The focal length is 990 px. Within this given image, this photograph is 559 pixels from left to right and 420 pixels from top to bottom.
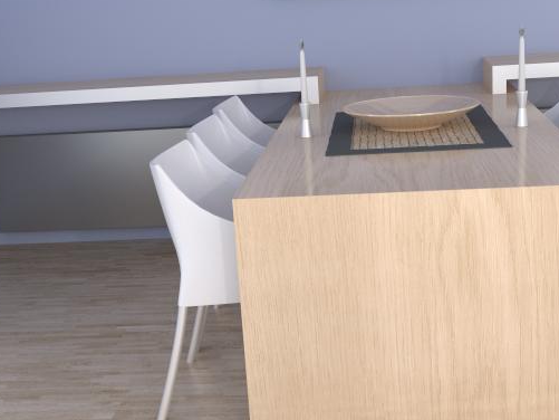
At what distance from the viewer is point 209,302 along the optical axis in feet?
9.58

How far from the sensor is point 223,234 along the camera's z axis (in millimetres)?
2868

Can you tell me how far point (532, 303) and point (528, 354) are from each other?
149mm

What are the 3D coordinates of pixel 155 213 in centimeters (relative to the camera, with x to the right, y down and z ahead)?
(-64, 2, 508)

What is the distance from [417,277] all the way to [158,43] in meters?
2.67

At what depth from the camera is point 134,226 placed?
201 inches

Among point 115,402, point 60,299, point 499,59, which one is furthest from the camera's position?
point 499,59

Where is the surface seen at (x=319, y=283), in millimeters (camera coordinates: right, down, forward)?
(110, 201, 2707)

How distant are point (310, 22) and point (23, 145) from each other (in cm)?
158

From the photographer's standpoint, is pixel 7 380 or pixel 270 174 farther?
pixel 7 380

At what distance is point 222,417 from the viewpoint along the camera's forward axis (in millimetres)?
3009

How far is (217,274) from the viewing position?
2894 millimetres

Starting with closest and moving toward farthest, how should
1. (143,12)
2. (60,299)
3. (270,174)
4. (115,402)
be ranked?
(270,174) < (115,402) < (60,299) < (143,12)

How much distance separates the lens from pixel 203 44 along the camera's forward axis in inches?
194

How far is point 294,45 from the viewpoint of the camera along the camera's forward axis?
16.0 feet

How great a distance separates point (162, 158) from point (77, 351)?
0.94 meters

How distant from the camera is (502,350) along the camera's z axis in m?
2.70

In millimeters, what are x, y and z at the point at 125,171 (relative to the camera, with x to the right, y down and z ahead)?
(-783, -194, 5041)

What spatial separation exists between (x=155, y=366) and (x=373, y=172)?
3.64ft

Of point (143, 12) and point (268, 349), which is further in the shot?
point (143, 12)

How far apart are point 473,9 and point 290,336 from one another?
8.39 feet

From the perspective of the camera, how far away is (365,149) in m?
3.26

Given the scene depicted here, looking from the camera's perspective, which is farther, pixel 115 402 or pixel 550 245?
pixel 115 402
